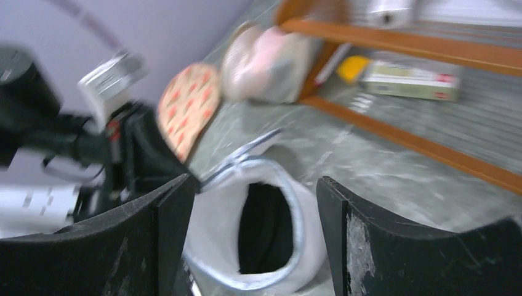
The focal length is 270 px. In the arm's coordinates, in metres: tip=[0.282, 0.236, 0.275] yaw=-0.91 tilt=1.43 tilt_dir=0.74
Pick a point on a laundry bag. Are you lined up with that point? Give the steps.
Laundry bag: pixel (256, 246)
Going straight down, the gripper lands at: (362, 252)
Error right in the image: about -0.143 m
Error up in the image: about 0.015 m
Image right, in the arm's axes = (cos(yaw), sin(yaw)) = (cos(-0.91), sin(-0.91)) = (0.614, -0.790)
Image up, in the arm's axes = (-sin(yaw), cos(yaw)) = (0.790, 0.614)
Move = error right * image right + error up * image up = -0.143 * (0.614, -0.790) + 0.015 * (0.790, 0.614) = (-0.076, 0.122) m
Goal = tip + move = (0.282, 0.236) + (-0.076, 0.122) = (0.206, 0.358) m
Length of the move = sqrt((-0.076)^2 + 0.122^2) = 0.144 m
Lined up (within 0.02 m)? 0.144 >= 0.02, so no
